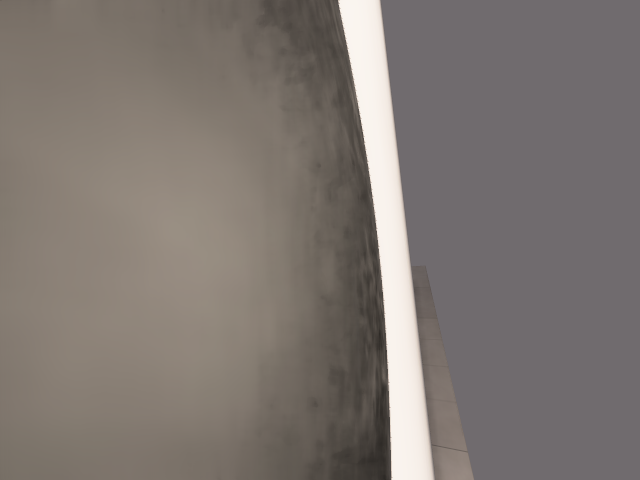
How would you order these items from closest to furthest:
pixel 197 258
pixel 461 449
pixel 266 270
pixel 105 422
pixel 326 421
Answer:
1. pixel 105 422
2. pixel 197 258
3. pixel 266 270
4. pixel 326 421
5. pixel 461 449

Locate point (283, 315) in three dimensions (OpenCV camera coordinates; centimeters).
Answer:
(-1.5, 3.2, 9.6)

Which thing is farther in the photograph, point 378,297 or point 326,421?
point 378,297

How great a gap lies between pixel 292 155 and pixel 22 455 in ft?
0.392

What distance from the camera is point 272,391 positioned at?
0.275 ft

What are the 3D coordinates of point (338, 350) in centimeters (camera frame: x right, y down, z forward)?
(1.3, 7.6, 15.5)

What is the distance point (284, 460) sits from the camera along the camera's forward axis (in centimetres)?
8.6

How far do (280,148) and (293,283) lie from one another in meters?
0.065

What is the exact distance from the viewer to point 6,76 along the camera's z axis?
34 mm

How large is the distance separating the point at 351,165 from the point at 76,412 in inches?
10.46

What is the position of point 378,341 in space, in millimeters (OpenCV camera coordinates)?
(79, 138, 308)

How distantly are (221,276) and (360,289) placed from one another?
19.1 centimetres

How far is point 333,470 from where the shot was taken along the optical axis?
0.127m

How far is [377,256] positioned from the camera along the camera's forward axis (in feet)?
1.276

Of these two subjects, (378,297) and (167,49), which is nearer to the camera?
(167,49)

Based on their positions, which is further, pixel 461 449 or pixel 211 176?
pixel 461 449

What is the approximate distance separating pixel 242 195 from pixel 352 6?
0.067 meters

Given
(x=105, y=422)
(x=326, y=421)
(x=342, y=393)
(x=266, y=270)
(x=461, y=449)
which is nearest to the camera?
(x=105, y=422)

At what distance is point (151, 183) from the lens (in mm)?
51

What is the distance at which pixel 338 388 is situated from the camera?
14.8 cm

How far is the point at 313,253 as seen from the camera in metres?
0.133

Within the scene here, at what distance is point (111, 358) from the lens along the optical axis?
0.136 ft

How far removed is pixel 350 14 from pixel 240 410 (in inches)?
3.54
